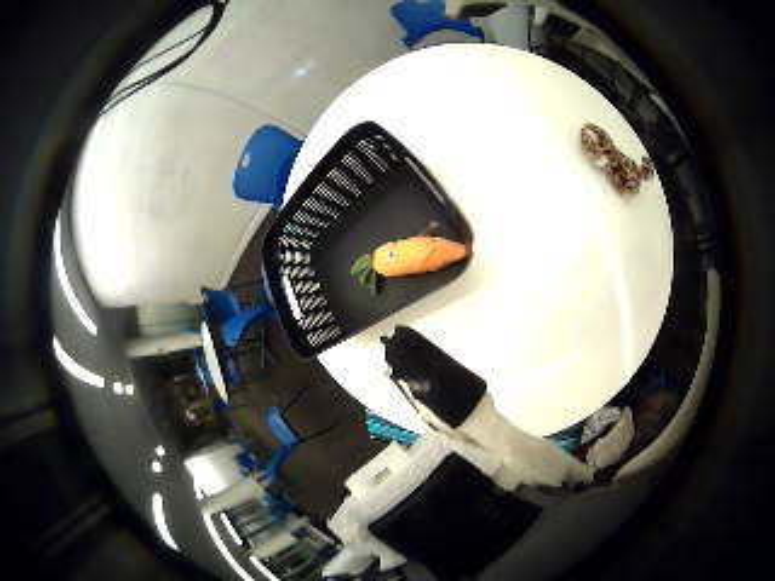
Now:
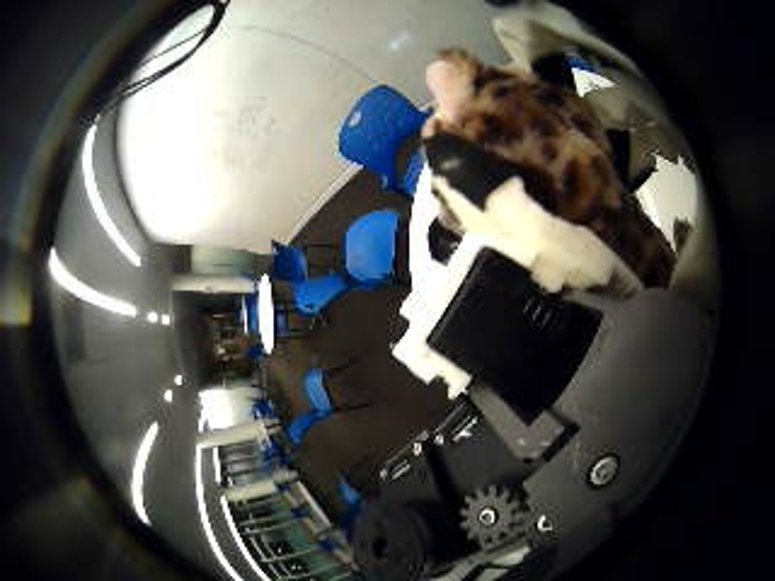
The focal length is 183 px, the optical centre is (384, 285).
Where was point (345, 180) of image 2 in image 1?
[260, 219]
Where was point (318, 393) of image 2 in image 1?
[282, 429]
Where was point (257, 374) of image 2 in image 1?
[232, 429]
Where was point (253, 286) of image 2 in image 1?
[199, 339]
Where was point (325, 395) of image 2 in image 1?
[288, 429]
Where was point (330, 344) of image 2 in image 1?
[283, 380]
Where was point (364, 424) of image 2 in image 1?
[339, 448]
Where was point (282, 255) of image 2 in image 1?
[214, 300]
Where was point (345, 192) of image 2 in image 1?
[264, 226]
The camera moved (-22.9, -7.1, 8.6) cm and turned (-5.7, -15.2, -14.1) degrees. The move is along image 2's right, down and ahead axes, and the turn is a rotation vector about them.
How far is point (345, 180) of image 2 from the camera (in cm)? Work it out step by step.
Match in image 1: (260, 219)
Lens distortion: too large to triangulate
Estimated depth ≈ 217.2 cm
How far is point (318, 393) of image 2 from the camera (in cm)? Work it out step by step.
Match in image 1: (282, 429)
Lens distortion: too large to triangulate
Estimated depth ≈ 159.9 cm
